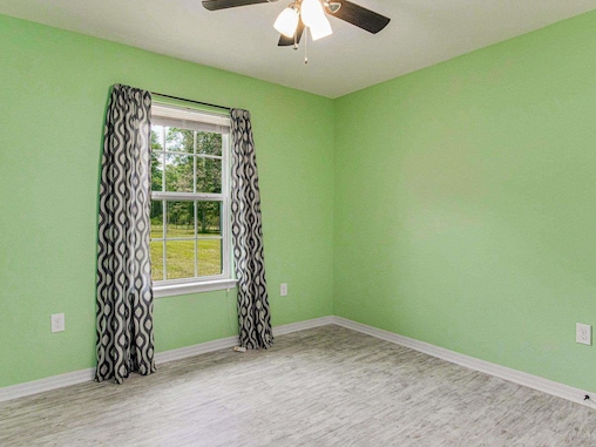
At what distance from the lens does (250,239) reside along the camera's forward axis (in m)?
3.60

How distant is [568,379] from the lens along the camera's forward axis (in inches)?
99.0

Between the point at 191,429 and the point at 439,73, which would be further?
the point at 439,73

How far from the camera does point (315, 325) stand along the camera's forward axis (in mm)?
4202

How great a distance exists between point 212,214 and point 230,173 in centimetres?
41

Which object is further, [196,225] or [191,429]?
[196,225]

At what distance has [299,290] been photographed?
4111mm

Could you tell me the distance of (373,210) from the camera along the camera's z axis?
12.9 ft

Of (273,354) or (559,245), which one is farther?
(273,354)

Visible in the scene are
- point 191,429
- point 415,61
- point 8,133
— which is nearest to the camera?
point 191,429

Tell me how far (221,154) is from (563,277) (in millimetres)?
2914

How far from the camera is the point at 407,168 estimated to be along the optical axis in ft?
11.7

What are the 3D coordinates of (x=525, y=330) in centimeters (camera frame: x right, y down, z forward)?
(162, 76, 274)

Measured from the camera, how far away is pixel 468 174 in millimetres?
3085

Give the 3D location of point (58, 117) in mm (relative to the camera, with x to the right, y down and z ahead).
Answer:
(-1683, -744, 2797)

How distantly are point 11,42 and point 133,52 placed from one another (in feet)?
2.51

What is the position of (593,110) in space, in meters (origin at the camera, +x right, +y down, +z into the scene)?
(1.88, -0.72, 2.40)

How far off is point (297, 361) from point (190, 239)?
1386 mm

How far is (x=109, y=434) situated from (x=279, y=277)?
6.73ft

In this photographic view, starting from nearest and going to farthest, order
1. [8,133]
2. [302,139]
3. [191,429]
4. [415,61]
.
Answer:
[191,429], [8,133], [415,61], [302,139]

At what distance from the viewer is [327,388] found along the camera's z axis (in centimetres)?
272

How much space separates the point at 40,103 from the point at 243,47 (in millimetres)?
1479

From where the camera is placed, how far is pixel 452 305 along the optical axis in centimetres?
321
